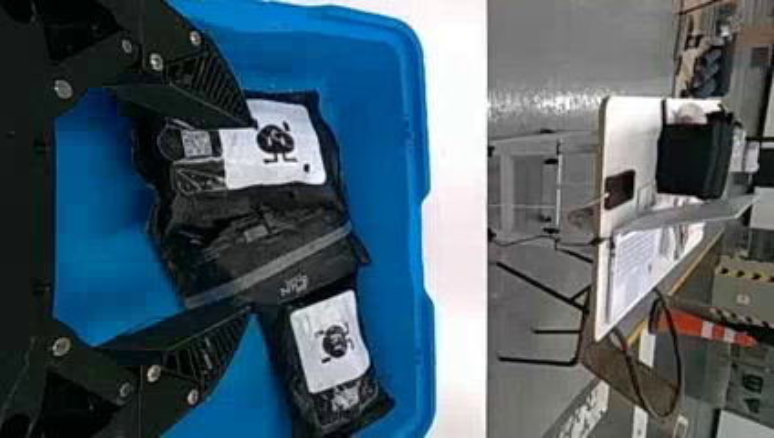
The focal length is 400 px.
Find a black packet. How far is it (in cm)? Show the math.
Location: (340, 400)
Opposite edges: (280, 377), (367, 350)
Span in pixels = √((367 − 280)² + (377 − 350)²) = 91 px
Actual span ≈ 6.9 cm
Distance = focal length × actual span / span in pixels = 400 × 6.9 / 91 = 30.3 cm
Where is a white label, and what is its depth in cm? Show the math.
Location: (324, 323)
Opposite edges: (321, 303), (341, 383)
Span in pixels = √((341 − 321)² + (383 − 303)²) = 82 px
Actual span ≈ 6.3 cm
Distance = focal length × actual span / span in pixels = 400 × 6.3 / 82 = 30.7 cm
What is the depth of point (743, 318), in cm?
612.3
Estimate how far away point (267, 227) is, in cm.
26.1
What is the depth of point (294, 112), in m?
0.264
